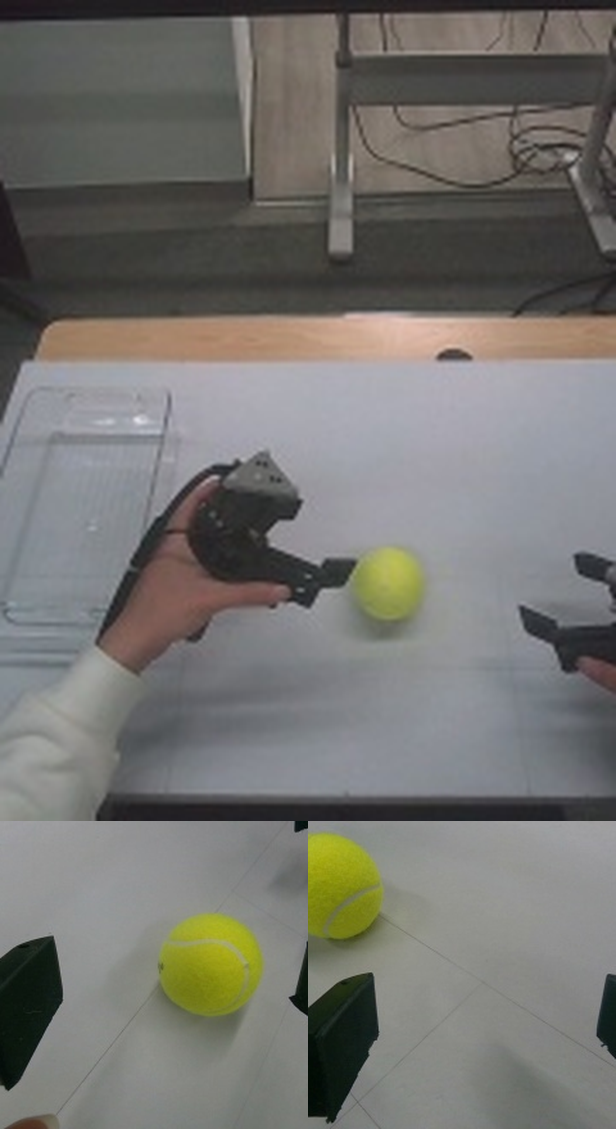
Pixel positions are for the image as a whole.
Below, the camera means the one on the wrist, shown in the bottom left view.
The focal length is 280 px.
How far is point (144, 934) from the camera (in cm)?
22.6
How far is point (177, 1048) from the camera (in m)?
0.187
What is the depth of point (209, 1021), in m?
0.201
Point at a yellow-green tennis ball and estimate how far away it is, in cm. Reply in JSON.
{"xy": [211, 962], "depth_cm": 15.3}
